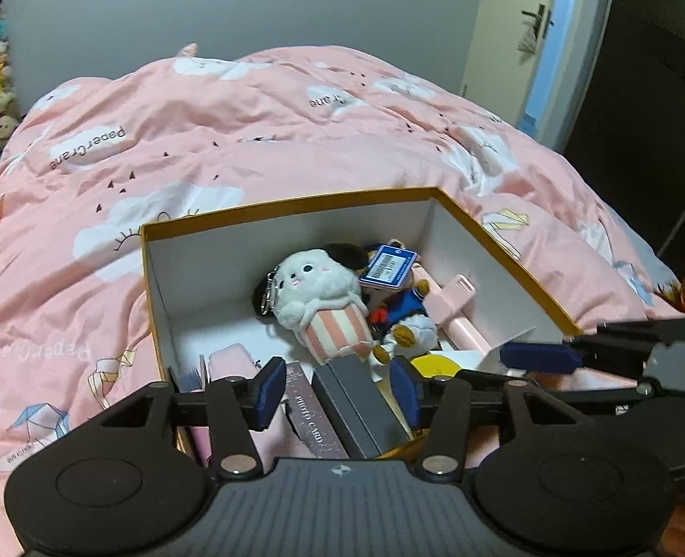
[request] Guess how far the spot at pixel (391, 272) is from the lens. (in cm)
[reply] Close to 30.8 cm.
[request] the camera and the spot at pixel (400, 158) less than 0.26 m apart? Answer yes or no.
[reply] No.
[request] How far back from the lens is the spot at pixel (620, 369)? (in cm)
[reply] 12.8 cm.
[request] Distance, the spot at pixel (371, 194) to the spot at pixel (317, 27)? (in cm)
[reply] approx 192.6 cm
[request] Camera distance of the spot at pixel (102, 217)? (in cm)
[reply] 37.7 cm.
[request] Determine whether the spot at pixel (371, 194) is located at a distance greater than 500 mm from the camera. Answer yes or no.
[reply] No.
